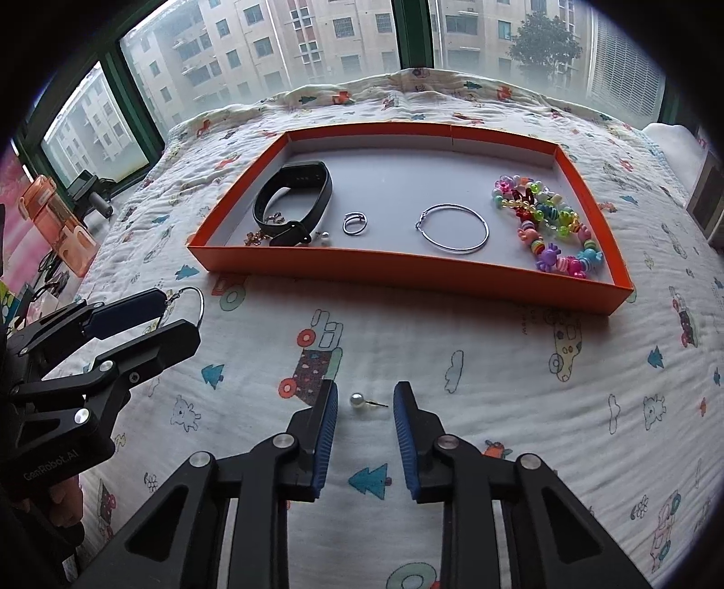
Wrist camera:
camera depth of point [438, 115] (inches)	12
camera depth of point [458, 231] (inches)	7
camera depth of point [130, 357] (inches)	3
